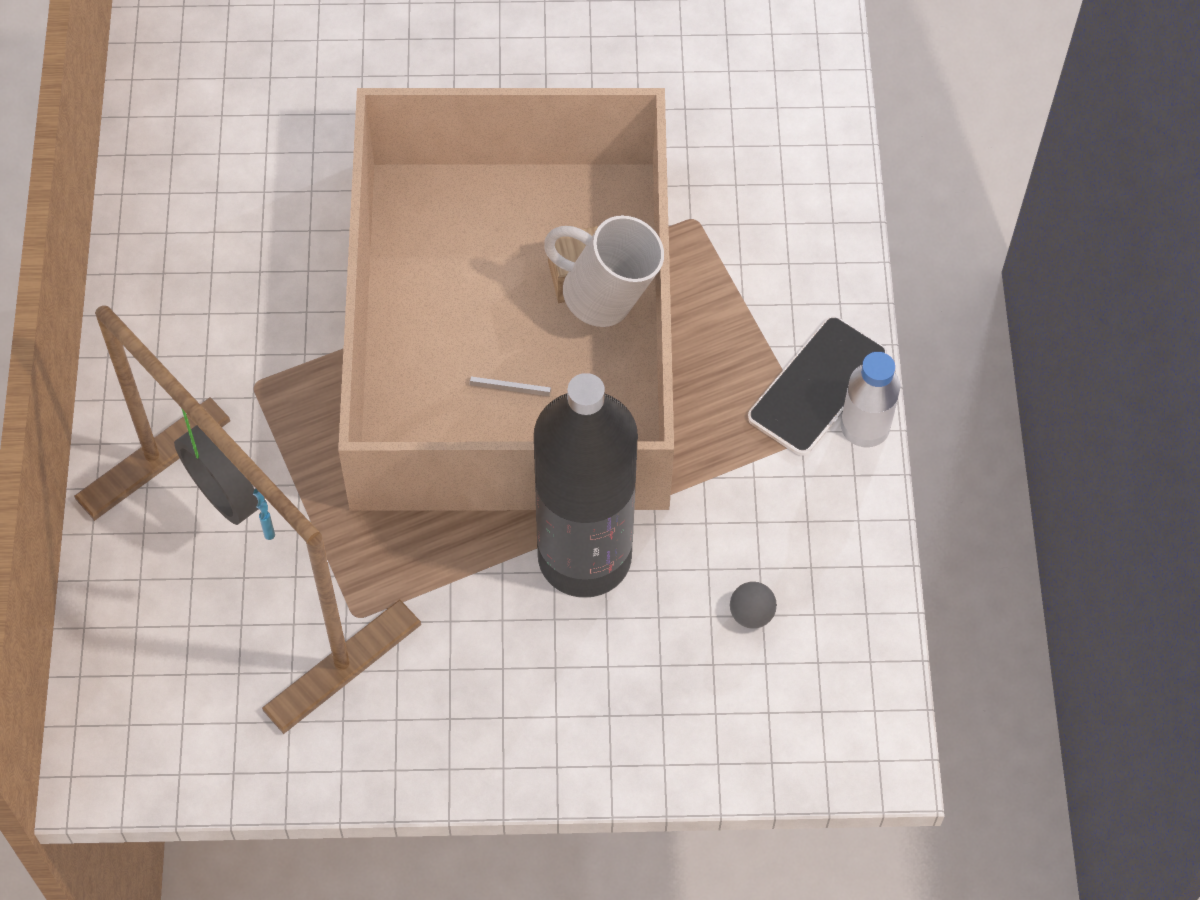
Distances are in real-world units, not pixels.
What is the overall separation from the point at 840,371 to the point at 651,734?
1.362ft

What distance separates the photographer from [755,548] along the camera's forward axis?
7.141 feet

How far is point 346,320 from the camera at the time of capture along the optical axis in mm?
2149

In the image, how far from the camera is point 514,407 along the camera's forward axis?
224.1 cm

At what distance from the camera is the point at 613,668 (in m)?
2.118

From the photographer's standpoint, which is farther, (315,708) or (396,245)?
(396,245)

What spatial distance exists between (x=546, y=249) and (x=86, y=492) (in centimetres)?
48.7

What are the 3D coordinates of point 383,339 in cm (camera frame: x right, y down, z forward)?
(-21.1, -10.8, 227.6)

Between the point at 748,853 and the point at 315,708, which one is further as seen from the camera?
the point at 748,853

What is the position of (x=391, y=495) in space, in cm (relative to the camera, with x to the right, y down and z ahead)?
(-19.3, 4.2, 216.4)

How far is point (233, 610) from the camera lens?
2.142 metres

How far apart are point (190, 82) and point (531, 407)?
1.731 feet

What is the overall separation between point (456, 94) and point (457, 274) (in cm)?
17.7

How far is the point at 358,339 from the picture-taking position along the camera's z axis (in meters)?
2.192

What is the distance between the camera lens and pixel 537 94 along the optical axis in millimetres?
2272

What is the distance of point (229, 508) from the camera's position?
210.7cm

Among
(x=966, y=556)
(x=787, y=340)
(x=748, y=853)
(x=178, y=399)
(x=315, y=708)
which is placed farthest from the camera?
(x=966, y=556)

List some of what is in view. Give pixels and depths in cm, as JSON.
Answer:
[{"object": "bottle", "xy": [871, 401], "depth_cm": 215.5}]
